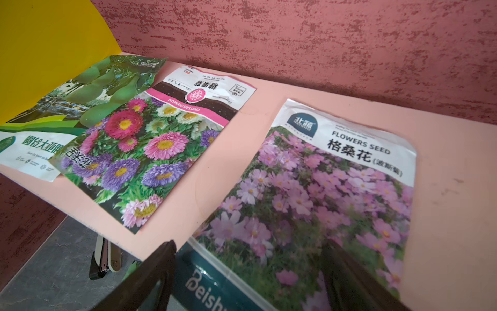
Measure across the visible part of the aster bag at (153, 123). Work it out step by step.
True span ≈ 17.2 cm
Endpoints: (91, 198), (198, 70)
Span in the image = √((198 − 91)² + (198 − 70)²) = 167 px
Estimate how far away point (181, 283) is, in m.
0.08
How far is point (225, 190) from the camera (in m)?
0.13
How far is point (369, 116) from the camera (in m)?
0.17
